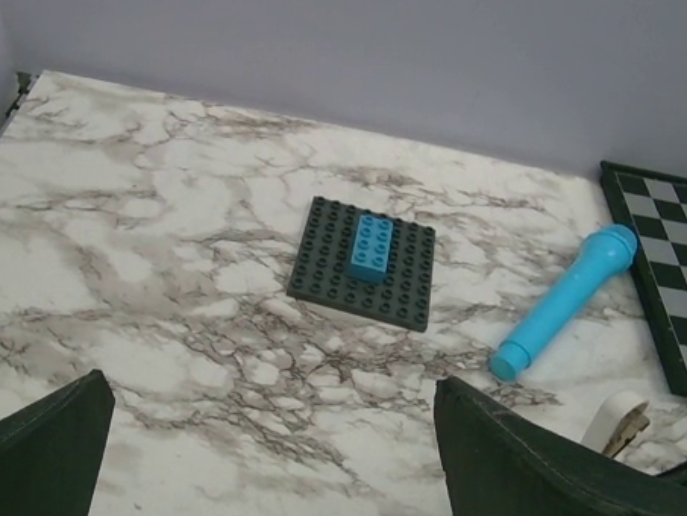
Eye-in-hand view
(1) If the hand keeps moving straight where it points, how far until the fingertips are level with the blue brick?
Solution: 12.8 inches
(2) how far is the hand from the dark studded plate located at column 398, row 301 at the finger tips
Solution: 15.7 inches
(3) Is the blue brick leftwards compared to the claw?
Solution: Nope
